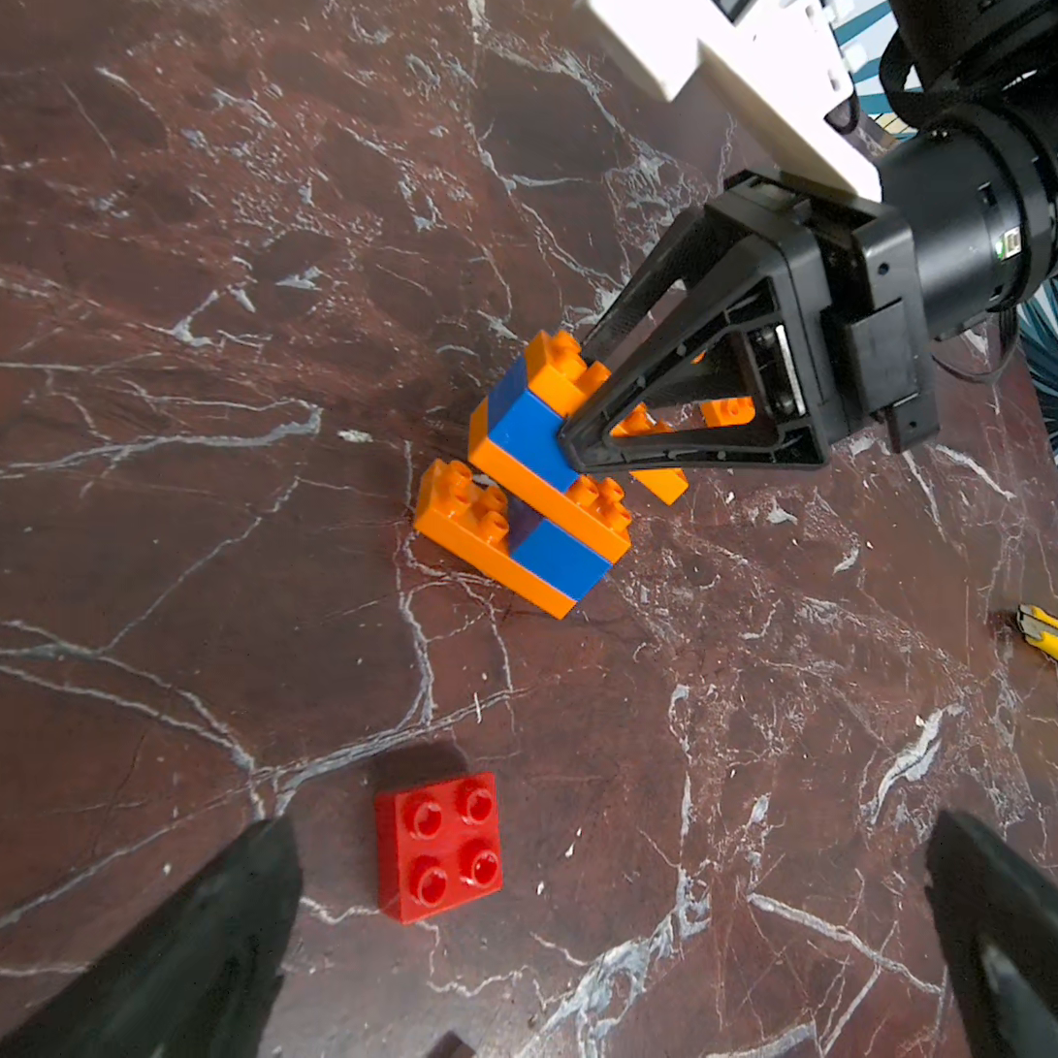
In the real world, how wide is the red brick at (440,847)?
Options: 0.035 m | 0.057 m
0.035 m
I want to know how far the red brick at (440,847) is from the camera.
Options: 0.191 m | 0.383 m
0.191 m
